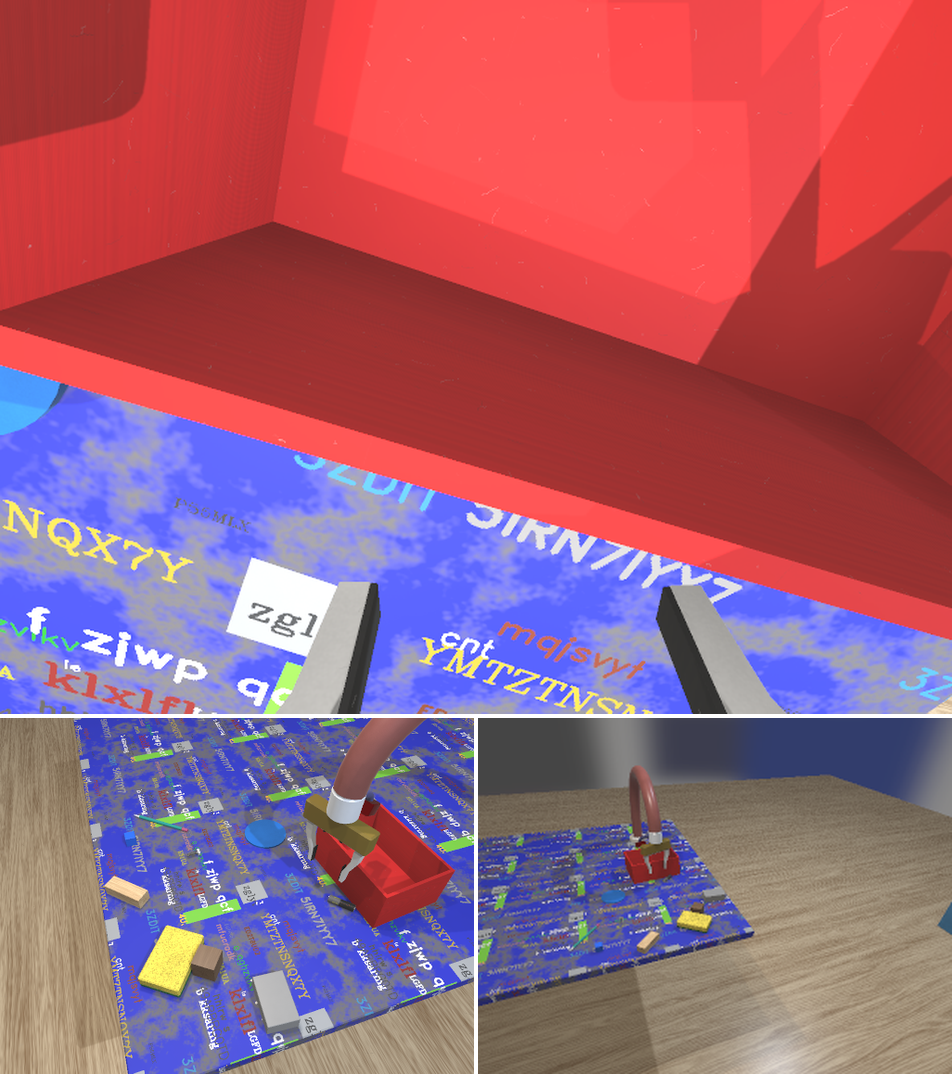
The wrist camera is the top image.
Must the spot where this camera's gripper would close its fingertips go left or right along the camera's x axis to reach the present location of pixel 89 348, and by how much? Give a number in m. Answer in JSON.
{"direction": "left", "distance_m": 0.058}

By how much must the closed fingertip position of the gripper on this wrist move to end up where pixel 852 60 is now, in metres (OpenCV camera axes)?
(0.081, -0.125, 0.010)

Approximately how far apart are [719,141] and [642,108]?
2.2cm

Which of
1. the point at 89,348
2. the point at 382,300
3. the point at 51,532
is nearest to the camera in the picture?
the point at 89,348

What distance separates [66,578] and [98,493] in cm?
5.5

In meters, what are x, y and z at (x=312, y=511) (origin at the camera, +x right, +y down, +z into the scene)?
(-0.063, 0.059, 0.179)

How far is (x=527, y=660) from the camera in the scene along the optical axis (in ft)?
0.692

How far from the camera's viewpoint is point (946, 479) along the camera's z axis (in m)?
0.124

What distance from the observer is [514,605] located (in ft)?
0.645

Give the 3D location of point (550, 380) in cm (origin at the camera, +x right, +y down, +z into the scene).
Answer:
(1.5, 0.5, 9.7)

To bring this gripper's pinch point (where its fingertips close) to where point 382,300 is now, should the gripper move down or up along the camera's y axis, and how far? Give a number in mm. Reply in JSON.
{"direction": "up", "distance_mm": 66}

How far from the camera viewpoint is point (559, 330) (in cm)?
13.1

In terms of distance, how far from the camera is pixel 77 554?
0.193 m

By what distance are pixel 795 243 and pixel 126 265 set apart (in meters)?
0.158

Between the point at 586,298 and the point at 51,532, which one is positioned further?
the point at 51,532

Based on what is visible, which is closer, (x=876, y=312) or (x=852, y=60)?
(x=852, y=60)

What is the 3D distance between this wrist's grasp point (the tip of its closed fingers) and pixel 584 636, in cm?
12.8

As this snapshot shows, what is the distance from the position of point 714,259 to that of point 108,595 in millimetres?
271

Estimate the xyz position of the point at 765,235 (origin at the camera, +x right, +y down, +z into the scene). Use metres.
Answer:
(0.080, -0.034, 0.130)

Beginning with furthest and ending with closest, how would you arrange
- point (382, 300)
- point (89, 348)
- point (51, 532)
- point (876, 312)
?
point (51, 532)
point (876, 312)
point (382, 300)
point (89, 348)

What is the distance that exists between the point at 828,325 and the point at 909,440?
0.131ft

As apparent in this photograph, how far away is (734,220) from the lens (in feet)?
0.421

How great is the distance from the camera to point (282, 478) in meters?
0.173

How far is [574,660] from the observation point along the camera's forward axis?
0.689ft

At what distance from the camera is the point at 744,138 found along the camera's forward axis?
0.120 meters
